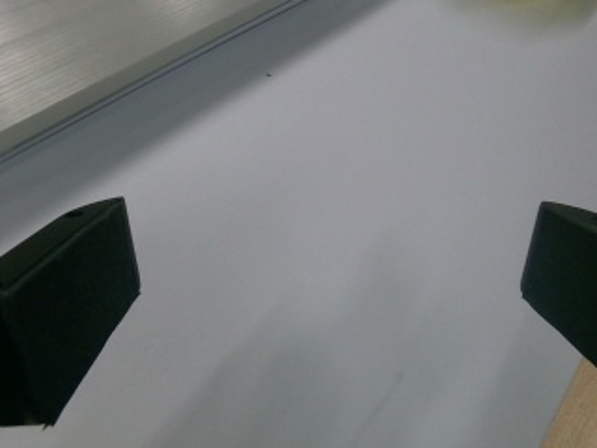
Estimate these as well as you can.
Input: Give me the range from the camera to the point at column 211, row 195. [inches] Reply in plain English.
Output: The depth at the point at column 211, row 195 is 7.2 inches.
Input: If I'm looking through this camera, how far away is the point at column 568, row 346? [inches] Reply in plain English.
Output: Seen from the camera, the point at column 568, row 346 lies at a depth of 5.7 inches.
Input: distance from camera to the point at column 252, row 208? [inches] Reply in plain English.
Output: Looking through the camera, the point at column 252, row 208 is about 7.0 inches away.
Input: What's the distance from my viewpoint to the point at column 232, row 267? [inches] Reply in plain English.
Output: In camera coordinates, the point at column 232, row 267 has a depth of 6.3 inches.
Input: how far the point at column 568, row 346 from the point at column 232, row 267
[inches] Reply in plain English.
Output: distance from the point at column 568, row 346 to the point at column 232, row 267 is roughly 5.0 inches
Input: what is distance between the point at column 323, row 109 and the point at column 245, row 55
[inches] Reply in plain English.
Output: The direct distance between the point at column 323, row 109 and the point at column 245, row 55 works out to 2.6 inches.
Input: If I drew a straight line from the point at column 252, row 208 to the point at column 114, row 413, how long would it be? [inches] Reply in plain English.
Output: The actual distance between the point at column 252, row 208 and the point at column 114, row 413 is close to 3.6 inches.
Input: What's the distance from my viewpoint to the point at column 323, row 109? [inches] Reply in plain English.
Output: The distance from the camera to the point at column 323, row 109 is 8.6 inches.
